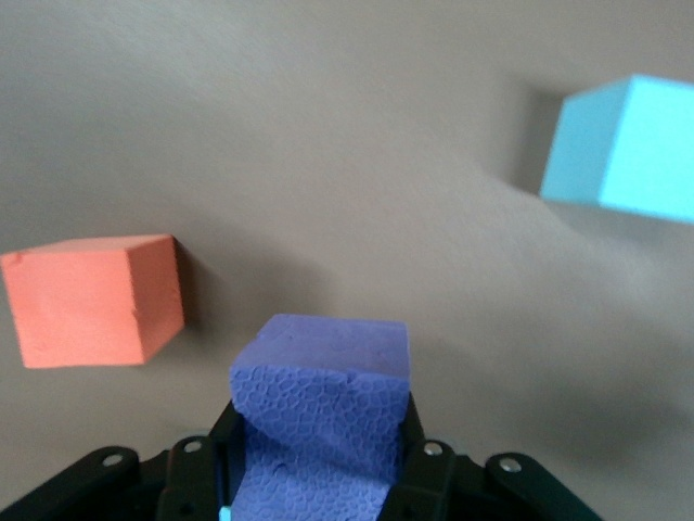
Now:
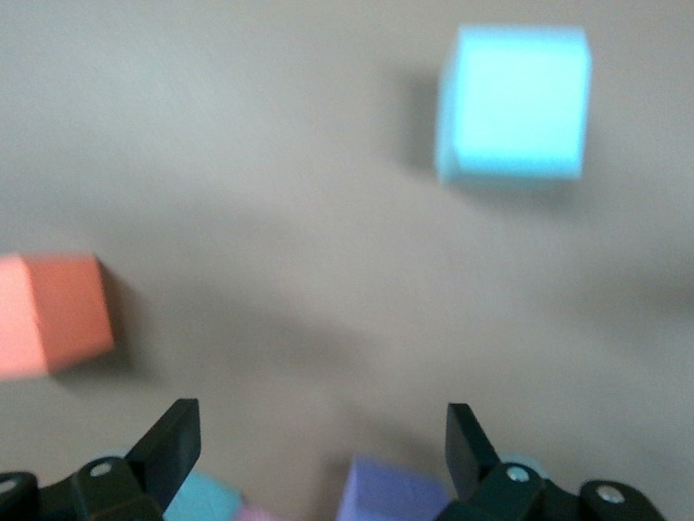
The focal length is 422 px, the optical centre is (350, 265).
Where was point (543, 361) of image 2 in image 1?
[604, 376]
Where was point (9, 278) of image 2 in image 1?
[106, 268]
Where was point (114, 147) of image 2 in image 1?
[198, 116]
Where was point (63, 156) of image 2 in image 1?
[138, 120]
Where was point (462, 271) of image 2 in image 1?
[546, 287]
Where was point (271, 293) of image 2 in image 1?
[356, 290]
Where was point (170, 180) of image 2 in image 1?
[260, 162]
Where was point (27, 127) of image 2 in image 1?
[97, 81]
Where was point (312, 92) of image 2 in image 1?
[425, 84]
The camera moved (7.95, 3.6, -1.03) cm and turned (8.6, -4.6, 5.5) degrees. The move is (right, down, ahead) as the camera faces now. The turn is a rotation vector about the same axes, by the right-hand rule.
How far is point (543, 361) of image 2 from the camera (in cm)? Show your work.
Same point in image 1: (604, 376)
Lens distortion: small
Without the rotation = (604, 376) rotated by (-8.6, 4.6, -5.5) degrees = (681, 426)
Shift in x = 681 - 543 = 138 px
Pixels from centre = 681 - 350 = 331 px
Depth = (focal length * move right - pixels from centre * move ahead) / shift = (422 * 7.95 - 331 * (-1.03)) / 138 = (3354.9 - (-340.93)) / 138 = 3695.83 / 138 = 26.8 cm
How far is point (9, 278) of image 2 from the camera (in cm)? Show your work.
Same point in image 1: (106, 268)
Lens distortion: small
Without the rotation = (106, 268) rotated by (-8.6, 4.6, -5.5) degrees = (150, 352)
Shift in x = 150 - 9 = 141 px
Pixels from centre = 150 - 350 = -200 px
Depth = (focal length * move right - pixels from centre * move ahead) / shift = (422 * 7.95 - (-200) * (-1.03)) / 141 = (3354.9 - 206) / 141 = 3148.9 / 141 = 22.3 cm
